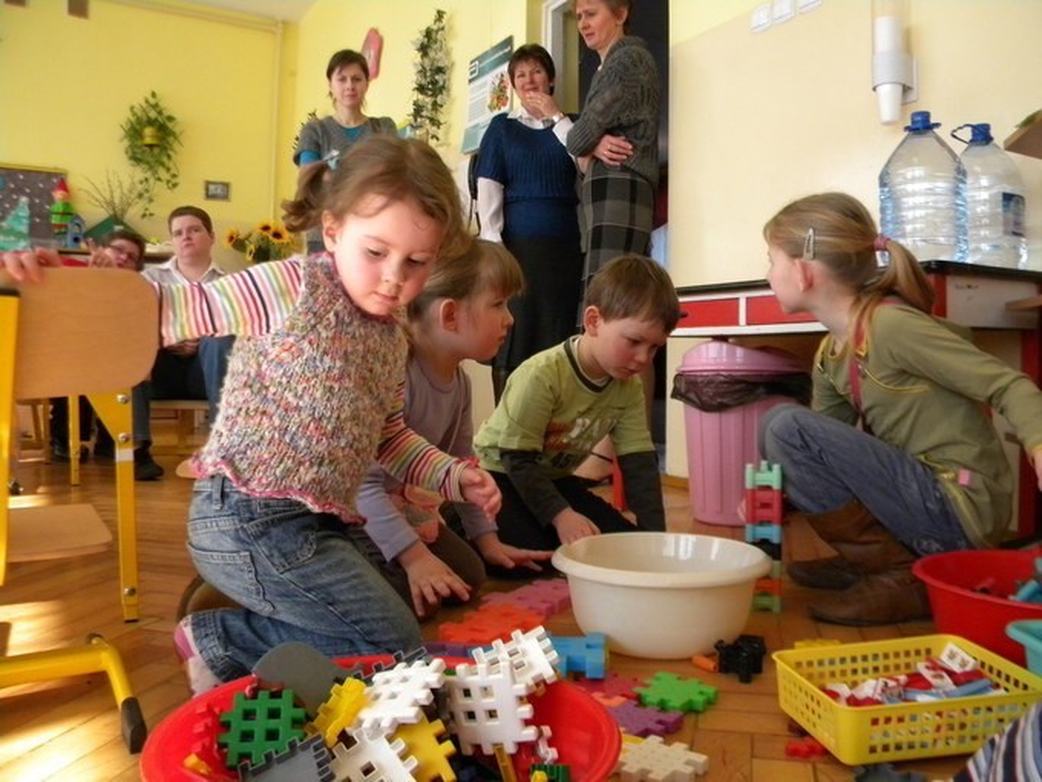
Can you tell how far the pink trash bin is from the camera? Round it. 3.0 m
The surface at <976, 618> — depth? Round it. 1.8 m
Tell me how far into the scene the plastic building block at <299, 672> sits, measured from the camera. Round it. 1.4 m
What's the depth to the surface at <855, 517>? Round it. 2.2 m
